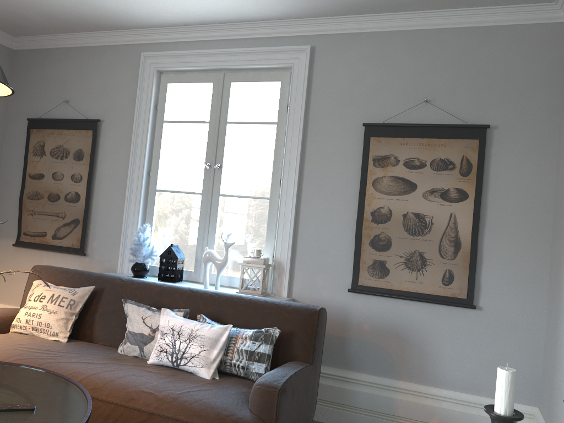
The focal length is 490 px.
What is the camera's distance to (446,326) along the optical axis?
3.05 m

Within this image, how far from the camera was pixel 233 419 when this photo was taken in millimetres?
2134

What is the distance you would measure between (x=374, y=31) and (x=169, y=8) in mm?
1460

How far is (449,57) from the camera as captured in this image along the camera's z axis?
3.16 meters

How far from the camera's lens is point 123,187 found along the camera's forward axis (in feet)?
13.0

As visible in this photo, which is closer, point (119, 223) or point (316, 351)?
point (316, 351)

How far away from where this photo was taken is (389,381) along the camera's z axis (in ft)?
10.3

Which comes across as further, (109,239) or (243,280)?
(109,239)

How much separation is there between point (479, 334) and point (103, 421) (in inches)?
85.3

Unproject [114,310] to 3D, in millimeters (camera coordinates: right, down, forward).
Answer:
(-1074, 659, 3137)

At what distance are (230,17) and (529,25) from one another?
6.52 ft

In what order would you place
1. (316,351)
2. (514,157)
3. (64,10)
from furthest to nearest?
(64,10) → (514,157) → (316,351)

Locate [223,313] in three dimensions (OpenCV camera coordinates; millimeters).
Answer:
(-344, 624, 2895)

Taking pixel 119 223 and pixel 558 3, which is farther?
pixel 119 223

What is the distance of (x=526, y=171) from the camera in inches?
117

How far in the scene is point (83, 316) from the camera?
320cm

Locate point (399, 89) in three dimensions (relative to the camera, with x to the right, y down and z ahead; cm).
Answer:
(78, -79, 326)

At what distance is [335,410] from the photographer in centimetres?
321

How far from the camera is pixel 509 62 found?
3.04 metres

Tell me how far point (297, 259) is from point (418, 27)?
5.74 feet

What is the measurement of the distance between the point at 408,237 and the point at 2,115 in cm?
373

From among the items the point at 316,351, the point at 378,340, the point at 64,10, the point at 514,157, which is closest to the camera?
the point at 316,351

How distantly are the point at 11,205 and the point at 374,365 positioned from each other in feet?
11.2
